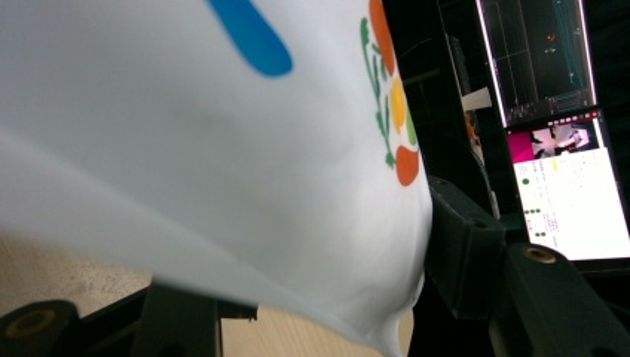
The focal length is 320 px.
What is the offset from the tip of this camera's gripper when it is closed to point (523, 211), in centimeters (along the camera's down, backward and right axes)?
(16.1, -148.2, 103.1)

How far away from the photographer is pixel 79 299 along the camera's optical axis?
13.4 centimetres

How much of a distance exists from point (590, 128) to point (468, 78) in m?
0.533

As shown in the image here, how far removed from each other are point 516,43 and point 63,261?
5.255 ft

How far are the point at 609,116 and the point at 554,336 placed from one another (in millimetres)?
1834

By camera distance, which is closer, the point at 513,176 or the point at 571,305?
the point at 571,305

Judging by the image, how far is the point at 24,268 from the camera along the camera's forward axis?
4.79 inches

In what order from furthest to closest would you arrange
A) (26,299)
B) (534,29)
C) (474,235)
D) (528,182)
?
1. (528,182)
2. (534,29)
3. (26,299)
4. (474,235)

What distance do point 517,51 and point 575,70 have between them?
0.221m

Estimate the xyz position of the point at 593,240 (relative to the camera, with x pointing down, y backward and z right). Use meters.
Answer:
(0.292, -1.509, 1.314)

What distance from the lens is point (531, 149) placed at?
4.828 ft

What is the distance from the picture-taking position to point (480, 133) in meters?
1.537

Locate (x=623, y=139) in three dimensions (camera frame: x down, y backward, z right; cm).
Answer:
(-17.0, -139.8, 134.4)

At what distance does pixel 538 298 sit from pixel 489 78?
159.1 centimetres

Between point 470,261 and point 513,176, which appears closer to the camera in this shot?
point 470,261

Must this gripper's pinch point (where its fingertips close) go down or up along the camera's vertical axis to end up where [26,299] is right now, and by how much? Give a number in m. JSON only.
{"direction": "down", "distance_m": 0.039}

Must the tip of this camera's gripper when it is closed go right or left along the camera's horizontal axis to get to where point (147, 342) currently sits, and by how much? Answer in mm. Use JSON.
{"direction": "left", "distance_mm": 35}

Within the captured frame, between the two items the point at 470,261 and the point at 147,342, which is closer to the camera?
the point at 147,342

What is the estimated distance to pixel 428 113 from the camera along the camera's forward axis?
1.485 metres

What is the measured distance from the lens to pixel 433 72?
1.427m

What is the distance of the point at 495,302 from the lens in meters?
0.074

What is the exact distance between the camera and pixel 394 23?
5.191 feet

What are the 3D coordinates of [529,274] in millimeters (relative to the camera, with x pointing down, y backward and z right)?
(19, -62, 42)

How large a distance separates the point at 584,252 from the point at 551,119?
68.8cm

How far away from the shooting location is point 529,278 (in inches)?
2.40

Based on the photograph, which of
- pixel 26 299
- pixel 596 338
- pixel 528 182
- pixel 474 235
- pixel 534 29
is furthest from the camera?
pixel 528 182

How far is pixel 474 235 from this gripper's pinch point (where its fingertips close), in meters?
0.049
